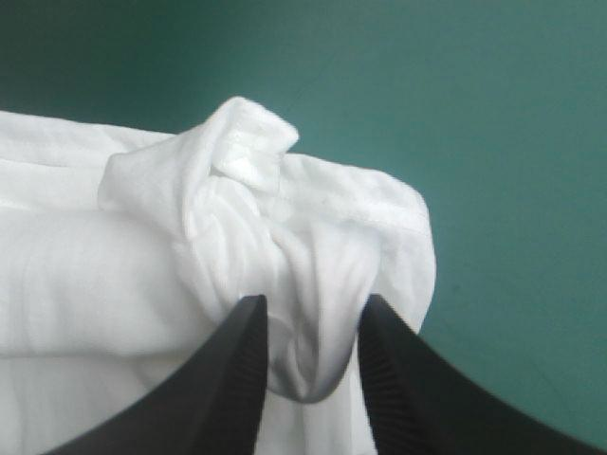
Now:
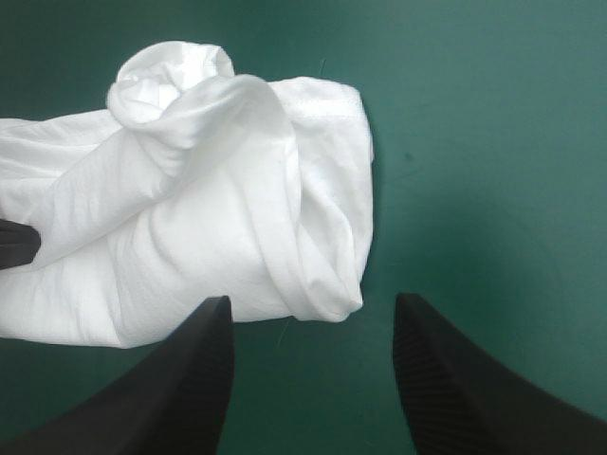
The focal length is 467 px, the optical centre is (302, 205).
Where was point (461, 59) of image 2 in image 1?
[538, 200]
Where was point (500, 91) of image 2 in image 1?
[571, 246]
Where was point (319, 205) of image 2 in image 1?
hidden
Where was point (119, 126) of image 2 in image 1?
[81, 150]
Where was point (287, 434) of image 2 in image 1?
out of view
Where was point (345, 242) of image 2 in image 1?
hidden
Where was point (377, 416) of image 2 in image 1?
out of view
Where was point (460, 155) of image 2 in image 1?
[521, 306]
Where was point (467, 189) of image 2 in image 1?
[522, 345]
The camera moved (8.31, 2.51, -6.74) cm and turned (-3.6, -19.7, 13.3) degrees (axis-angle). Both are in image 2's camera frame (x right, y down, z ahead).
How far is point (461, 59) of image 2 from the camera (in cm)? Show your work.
Same point in image 1: (538, 200)
Lens distortion: small
Corrected for the turn = (538, 200) rotated by (3.6, 19.7, -13.3) degrees = (781, 72)
Shift in x = 781 - 461 = 320 px
Pixels from centre = 781 - 302 = 479 px
Depth = (focal length * move right - pixels from centre * move ahead) / shift = (467 * 8.31 - 479 * (-6.74)) / 320 = (3880.77 - (-3228.46)) / 320 = 7109.23 / 320 = 22.2 cm
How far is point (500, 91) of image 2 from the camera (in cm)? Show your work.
Same point in image 1: (571, 246)
Lens distortion: small
Corrected for the turn = (571, 246) rotated by (3.6, 19.7, -13.3) degrees = (850, 118)
Shift in x = 850 - 500 = 350 px
Pixels from centre = 850 - 302 = 548 px
Depth = (focal length * move right - pixels from centre * move ahead) / shift = (467 * 8.31 - 548 * (-6.74)) / 350 = (3880.77 - (-3693.52)) / 350 = 7574.29 / 350 = 21.6 cm
